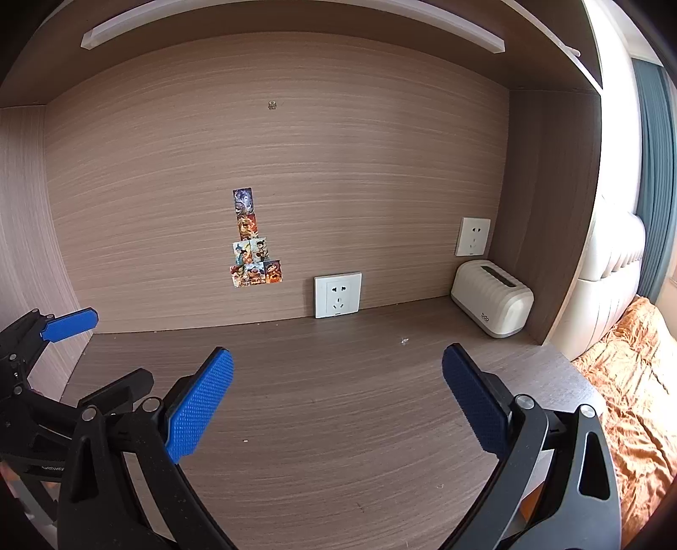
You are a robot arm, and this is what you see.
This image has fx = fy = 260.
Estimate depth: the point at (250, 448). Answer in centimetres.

24.8

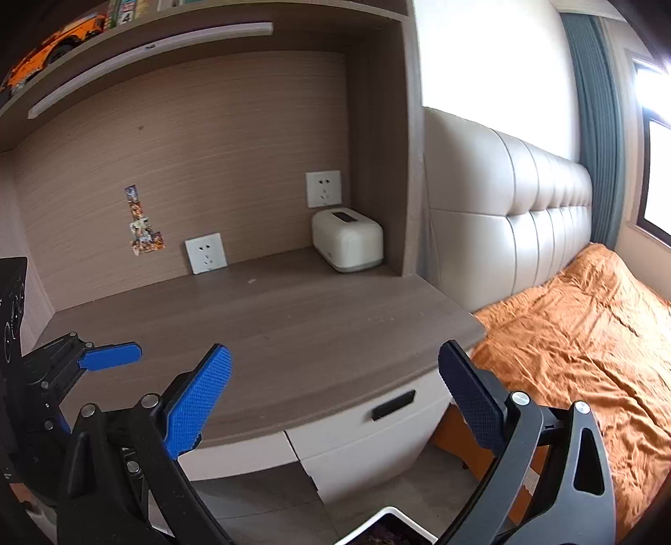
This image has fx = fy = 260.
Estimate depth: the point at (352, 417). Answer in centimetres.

32.2

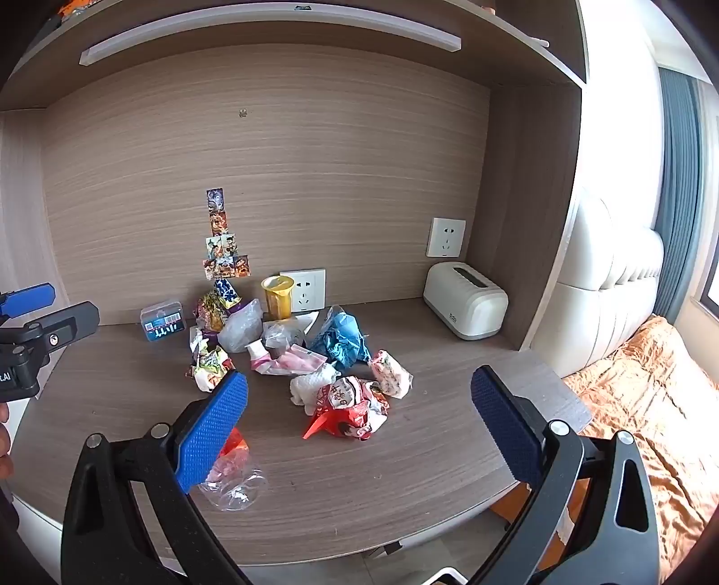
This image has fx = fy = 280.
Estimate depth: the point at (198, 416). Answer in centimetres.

7.3

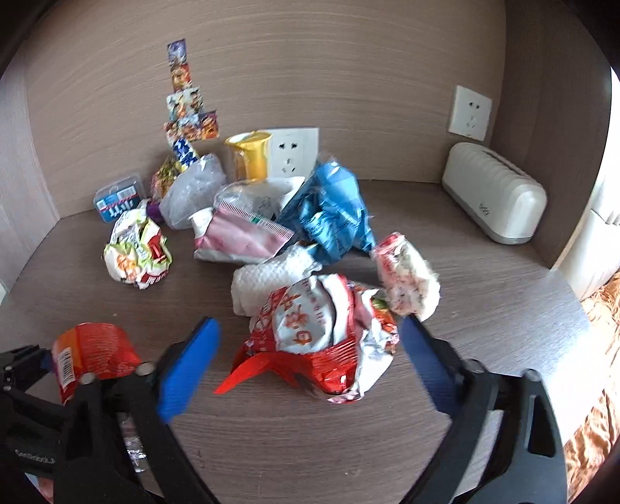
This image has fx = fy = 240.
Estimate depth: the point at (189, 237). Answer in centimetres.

25.2

